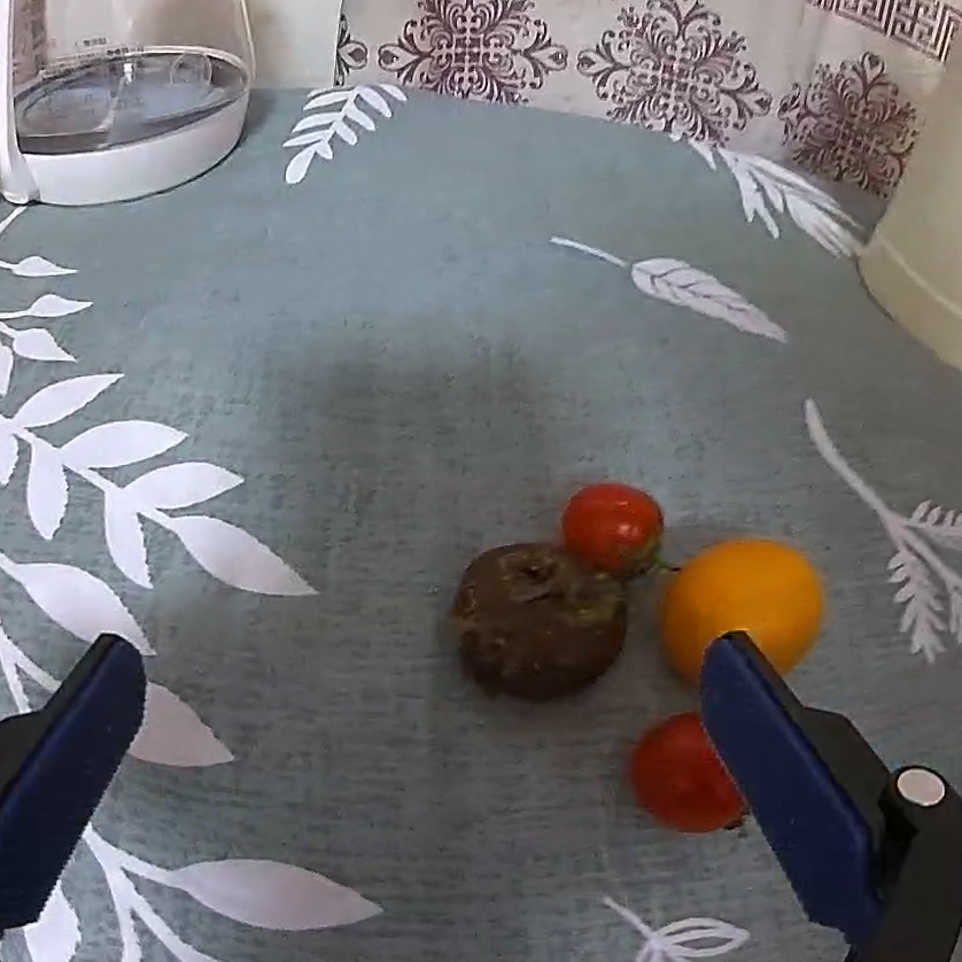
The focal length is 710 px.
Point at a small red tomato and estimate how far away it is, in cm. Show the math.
Pixel: (611, 527)
Opposite edges: (562, 511), (660, 544)
Span in the image = sqrt((660 - 562)^2 + (544 - 511)^2) = 103 px
Physical span ≈ 2.7 cm
Distance from the camera = focal length * physical span / span in the image = 710 * 2.7 / 103 = 18.6 cm
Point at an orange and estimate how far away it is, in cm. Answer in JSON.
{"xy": [743, 607], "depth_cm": 15.0}
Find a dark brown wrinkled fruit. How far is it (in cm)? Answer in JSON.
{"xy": [540, 621], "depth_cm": 15.4}
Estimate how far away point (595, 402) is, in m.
0.232
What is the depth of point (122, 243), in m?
0.278
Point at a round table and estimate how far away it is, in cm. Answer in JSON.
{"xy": [310, 338], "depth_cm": 24.2}
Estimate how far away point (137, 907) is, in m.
0.113
